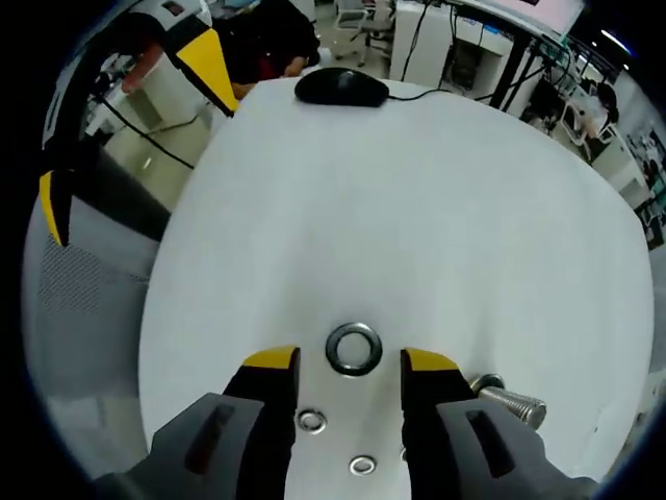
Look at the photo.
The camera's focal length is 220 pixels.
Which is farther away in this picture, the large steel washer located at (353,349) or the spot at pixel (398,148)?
the spot at pixel (398,148)
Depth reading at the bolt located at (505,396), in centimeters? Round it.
roughly 8 centimeters
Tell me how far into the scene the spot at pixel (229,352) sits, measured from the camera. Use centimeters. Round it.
roughly 13 centimeters
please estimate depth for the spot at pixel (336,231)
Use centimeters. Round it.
roughly 15 centimeters
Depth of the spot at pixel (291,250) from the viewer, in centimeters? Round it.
roughly 15 centimeters
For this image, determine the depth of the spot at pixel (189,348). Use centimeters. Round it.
roughly 13 centimeters
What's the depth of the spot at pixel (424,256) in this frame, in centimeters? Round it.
roughly 14 centimeters
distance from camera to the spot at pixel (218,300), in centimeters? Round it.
roughly 14 centimeters
